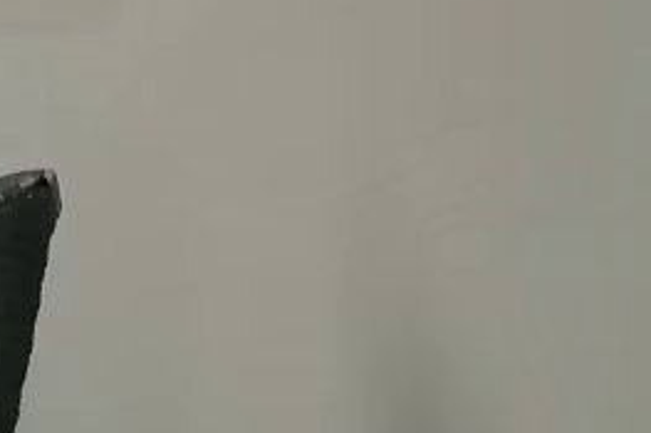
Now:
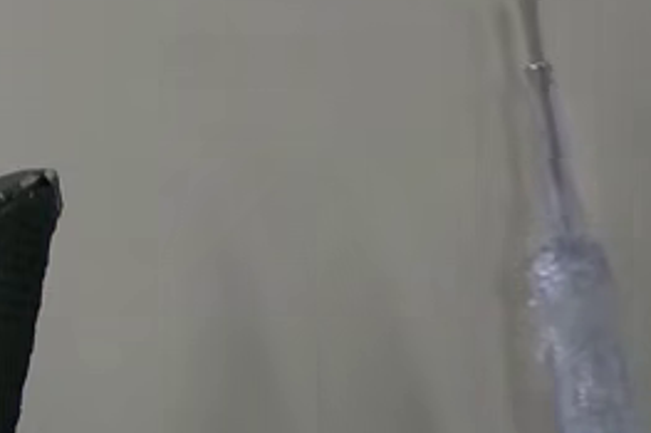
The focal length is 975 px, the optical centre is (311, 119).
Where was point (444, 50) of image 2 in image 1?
out of view
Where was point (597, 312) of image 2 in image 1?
out of view
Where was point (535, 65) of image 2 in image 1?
out of view
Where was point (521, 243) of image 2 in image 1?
out of view
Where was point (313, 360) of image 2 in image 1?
out of view
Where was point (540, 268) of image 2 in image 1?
out of view
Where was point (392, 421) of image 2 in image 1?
out of view
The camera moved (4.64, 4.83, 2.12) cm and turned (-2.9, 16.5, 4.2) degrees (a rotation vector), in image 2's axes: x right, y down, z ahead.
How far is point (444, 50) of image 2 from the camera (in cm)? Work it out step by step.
Match in image 1: out of view, so can't triangulate
Depth ~ 19.5 cm
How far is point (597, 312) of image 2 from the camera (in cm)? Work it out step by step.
Match in image 1: out of view, so can't triangulate
Depth ~ 16.3 cm
